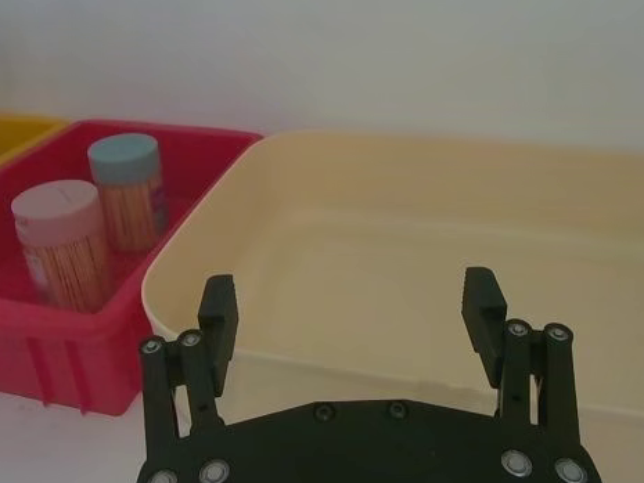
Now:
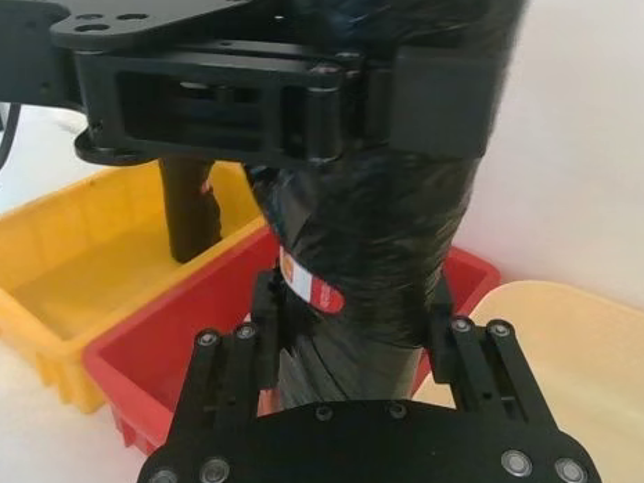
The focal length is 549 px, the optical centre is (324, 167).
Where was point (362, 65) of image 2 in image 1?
moved
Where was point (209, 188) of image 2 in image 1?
out of view
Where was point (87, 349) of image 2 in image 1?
out of view
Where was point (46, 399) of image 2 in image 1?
out of view
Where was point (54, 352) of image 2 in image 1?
out of view
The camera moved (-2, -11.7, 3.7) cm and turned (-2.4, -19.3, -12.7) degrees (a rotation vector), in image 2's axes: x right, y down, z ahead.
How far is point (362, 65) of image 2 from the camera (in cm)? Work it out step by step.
Match in image 1: it moved, so can't triangulate
Depth by eye ≈ 11.2 cm
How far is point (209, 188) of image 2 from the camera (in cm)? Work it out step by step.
Match in image 1: out of view, so can't triangulate
Depth by eye ≈ 49.2 cm
